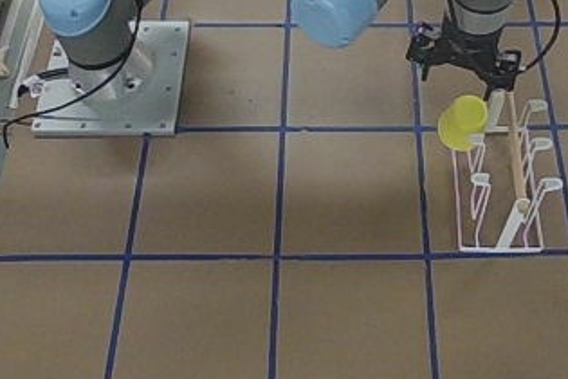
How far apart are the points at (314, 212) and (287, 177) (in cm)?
8.0
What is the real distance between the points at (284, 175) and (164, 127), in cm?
23.4
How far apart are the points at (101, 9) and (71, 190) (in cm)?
31.0
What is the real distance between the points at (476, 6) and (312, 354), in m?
0.56
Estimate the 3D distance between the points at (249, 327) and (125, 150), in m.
0.39
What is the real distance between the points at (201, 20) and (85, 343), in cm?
63.8
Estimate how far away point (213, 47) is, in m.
1.27
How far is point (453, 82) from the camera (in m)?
1.23
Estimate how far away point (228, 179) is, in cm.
113.7
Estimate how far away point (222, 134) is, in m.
1.18
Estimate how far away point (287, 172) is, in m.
1.14
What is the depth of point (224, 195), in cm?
111.6
